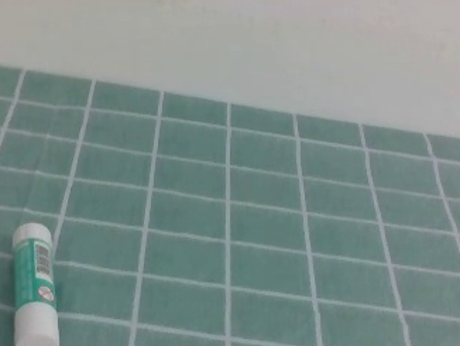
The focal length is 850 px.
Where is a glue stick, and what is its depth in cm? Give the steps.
Location: (34, 285)
Opposite edges: (16, 293), (54, 292)
Span in the image = √((54 − 16)² + (293 − 292)²) = 38 px
Actual span ≈ 1.8 cm
Distance from the camera = focal length × actual span ÷ span in the image = 850 × 1.8 ÷ 38 = 40.3 cm
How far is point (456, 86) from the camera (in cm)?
63.0
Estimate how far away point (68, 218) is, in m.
0.503
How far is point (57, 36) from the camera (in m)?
0.616
